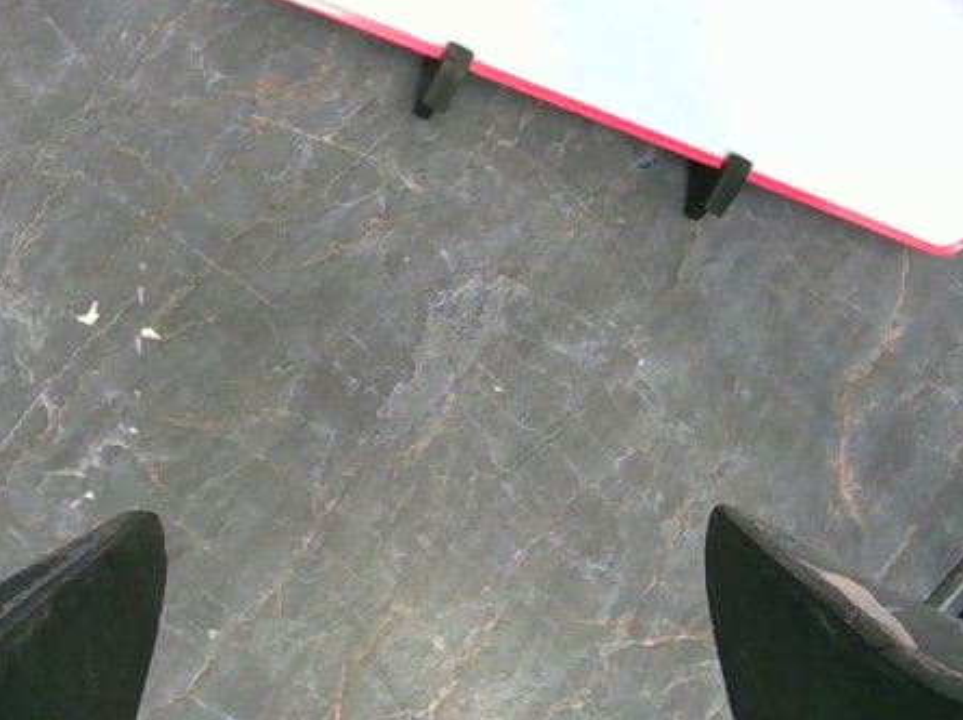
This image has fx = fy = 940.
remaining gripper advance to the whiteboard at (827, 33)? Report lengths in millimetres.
357 mm
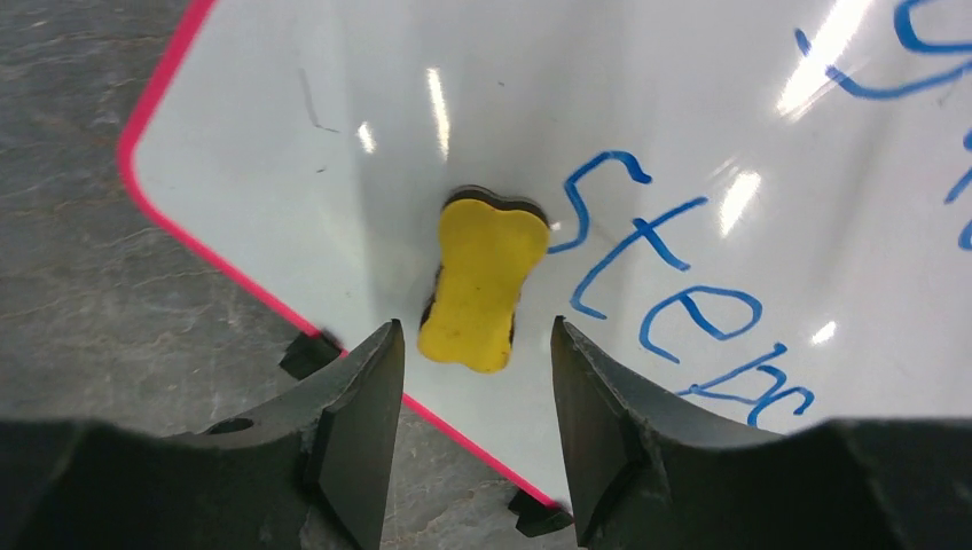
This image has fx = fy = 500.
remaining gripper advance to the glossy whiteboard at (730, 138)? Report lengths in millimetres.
55 mm
